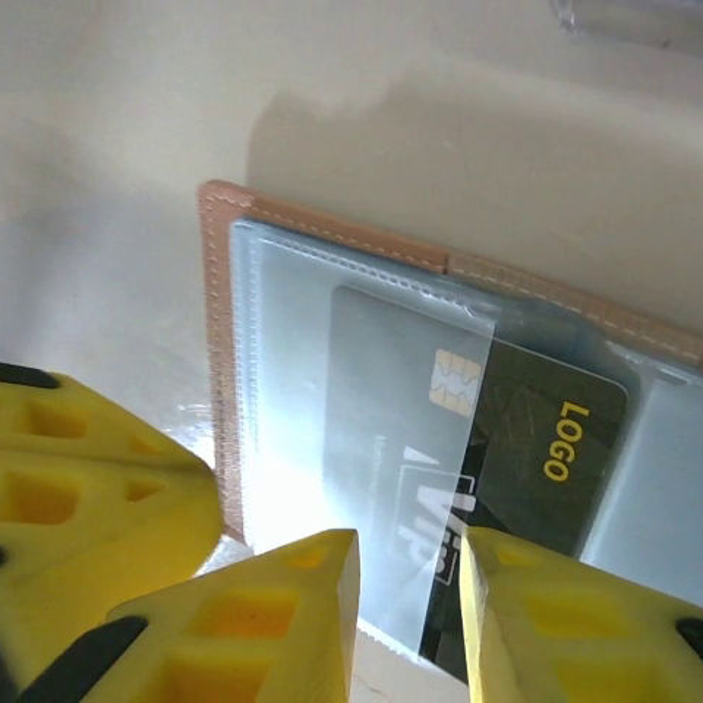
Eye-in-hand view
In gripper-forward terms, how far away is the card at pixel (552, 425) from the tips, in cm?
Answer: About 0.9 centimeters.
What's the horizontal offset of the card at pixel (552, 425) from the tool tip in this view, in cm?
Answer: Right 2.3 centimeters.
